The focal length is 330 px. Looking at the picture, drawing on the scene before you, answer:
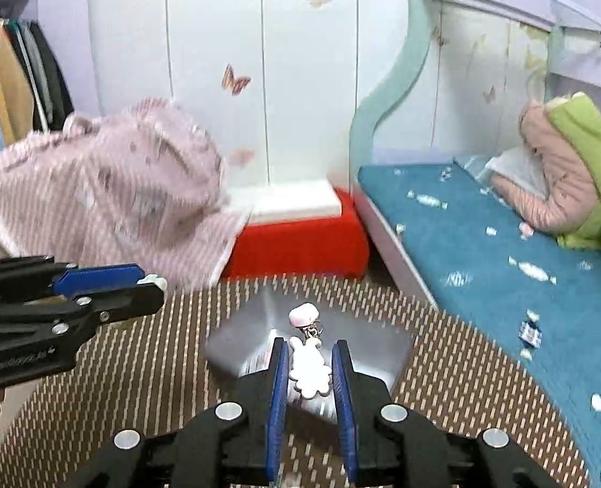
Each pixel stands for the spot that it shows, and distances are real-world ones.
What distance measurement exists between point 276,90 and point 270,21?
1.022 ft

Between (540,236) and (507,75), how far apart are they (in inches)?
36.40

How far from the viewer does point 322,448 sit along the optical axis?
0.736 ft

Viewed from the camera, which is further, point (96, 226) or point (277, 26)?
point (277, 26)

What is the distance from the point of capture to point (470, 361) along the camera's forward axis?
28.7 cm

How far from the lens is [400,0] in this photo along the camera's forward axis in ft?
3.677

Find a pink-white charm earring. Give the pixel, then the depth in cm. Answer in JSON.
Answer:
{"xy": [308, 366], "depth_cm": 12.4}

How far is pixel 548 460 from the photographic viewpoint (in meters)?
0.179

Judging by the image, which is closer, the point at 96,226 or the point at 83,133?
the point at 96,226

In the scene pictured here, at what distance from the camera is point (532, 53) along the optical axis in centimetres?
122.9

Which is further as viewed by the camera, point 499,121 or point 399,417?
point 499,121

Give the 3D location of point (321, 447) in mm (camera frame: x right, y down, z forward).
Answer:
(15, 159, 226)

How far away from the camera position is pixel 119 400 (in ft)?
0.873

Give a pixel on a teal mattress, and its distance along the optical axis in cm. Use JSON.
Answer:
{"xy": [579, 304], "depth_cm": 68.2}

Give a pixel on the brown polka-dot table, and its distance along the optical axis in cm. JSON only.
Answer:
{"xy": [104, 401], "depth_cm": 26.3}

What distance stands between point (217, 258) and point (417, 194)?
814mm

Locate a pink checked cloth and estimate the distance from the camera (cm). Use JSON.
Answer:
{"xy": [109, 201], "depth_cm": 72.0}

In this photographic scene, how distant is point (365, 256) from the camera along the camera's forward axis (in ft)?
4.501

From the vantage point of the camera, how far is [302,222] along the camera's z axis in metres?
1.278

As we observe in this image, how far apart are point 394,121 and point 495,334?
3.585ft

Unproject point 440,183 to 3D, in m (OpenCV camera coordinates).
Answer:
(0.604, -0.270, 1.346)
